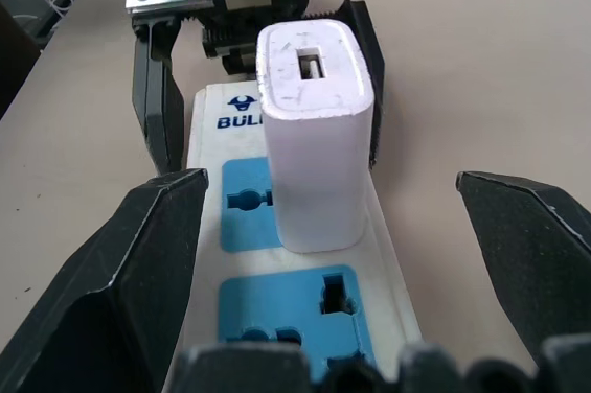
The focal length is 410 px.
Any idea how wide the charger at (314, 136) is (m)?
0.023

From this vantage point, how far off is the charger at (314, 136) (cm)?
9.0

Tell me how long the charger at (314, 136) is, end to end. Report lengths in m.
0.063

